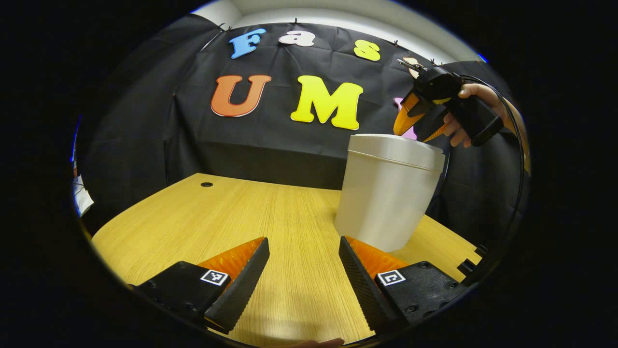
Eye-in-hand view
- How far is pixel x=239, y=160 beyond pixel x=359, y=282 as seen from the camera? Tell me briefly.
- by 57.3 centimeters
- Compare the depth of pixel x=358, y=101 and pixel x=418, y=177; which is closer to the camera? Tell me briefly.
- Looks like pixel x=418, y=177.
- From this vantage point, how far off is pixel x=218, y=220? Tell me briefly.
- Looks like 32.0 centimeters.
- Tell me how far into the scene pixel x=240, y=74 sits, measured from the camera. Tell me briefly.
- Looks like 55.5 centimeters.
- Estimate how far from the lens pixel x=386, y=181 is. Tell me briefly.
- Around 23.1 centimeters.
- Estimate the true distance between pixel x=358, y=101 and pixel x=239, y=160. Tell me briefly.
- Roughly 66.3 centimeters.
- Give me the direct distance from pixel x=359, y=282 to pixel x=386, y=181. Tell me briefly.
- Looks like 19.4 centimeters.
- How far is pixel x=240, y=74 located from pixel x=218, y=220? Tell me briefly.
- approx 76.3 centimeters
